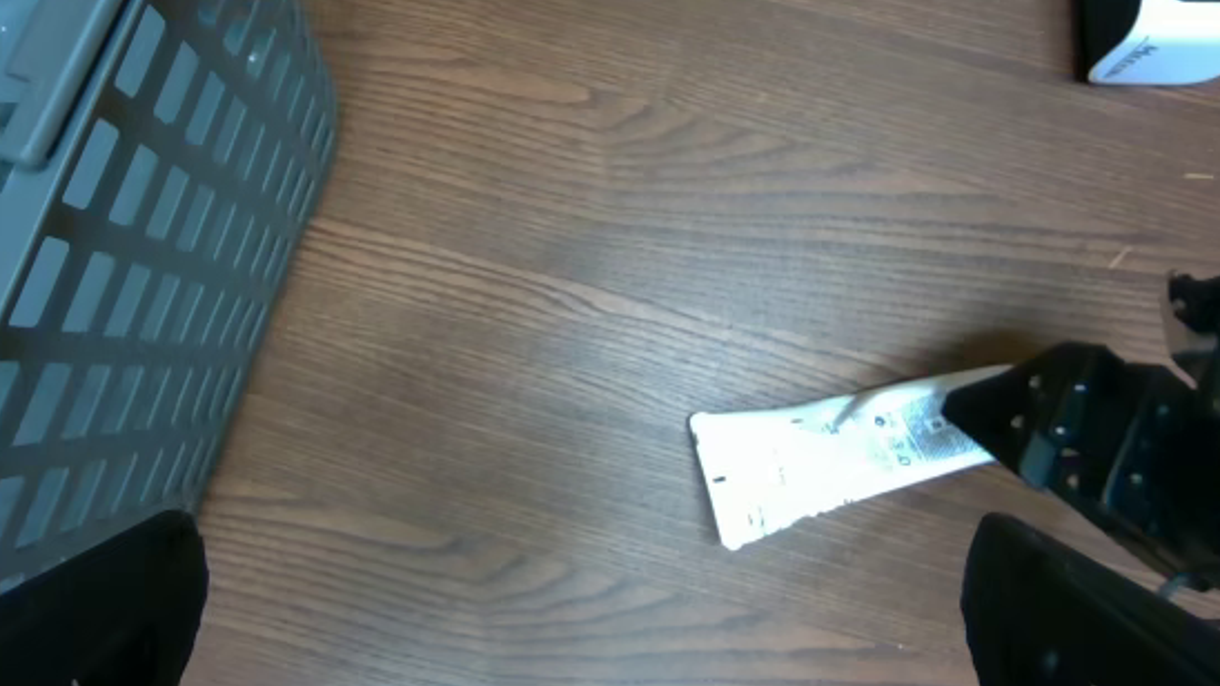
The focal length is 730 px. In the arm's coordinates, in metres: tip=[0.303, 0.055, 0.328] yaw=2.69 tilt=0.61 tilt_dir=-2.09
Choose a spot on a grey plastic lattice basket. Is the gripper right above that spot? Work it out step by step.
Grey plastic lattice basket: at (99, 87)
Going straight down, the gripper lands at: (546, 443)
Gap right in the image ≈ -0.122 m
Gap up in the image ≈ 0.102 m
Image right, in the arm's axes = (cos(yaw), sin(yaw)) = (cos(2.69), sin(2.69)) = (-0.900, 0.436)
Image up, in the arm's axes = (-sin(yaw), cos(yaw)) = (-0.436, -0.900)
Move = gap right × image right + gap up × image up = -0.122 × (-0.900, 0.436) + 0.102 × (-0.436, -0.900) = (0.065, -0.145) m
New position = tip + move = (0.303, 0.055) + (0.065, -0.145) = (0.368, -0.090) m
Length of the move = √(0.065² + (-0.145)²) = 0.159 m
Lined up (within 0.02 m)? 0.159 ≥ 0.02, so no
